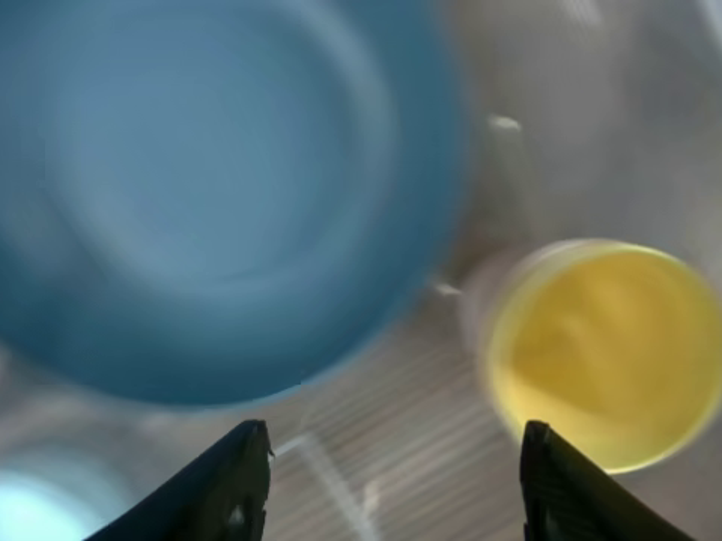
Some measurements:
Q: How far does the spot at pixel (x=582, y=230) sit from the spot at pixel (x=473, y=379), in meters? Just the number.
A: 0.098
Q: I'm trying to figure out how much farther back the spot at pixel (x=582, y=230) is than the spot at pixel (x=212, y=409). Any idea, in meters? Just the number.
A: 0.060
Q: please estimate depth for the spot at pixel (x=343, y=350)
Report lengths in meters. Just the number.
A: 0.196
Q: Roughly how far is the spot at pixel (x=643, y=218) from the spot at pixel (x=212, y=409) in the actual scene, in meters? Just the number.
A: 0.228
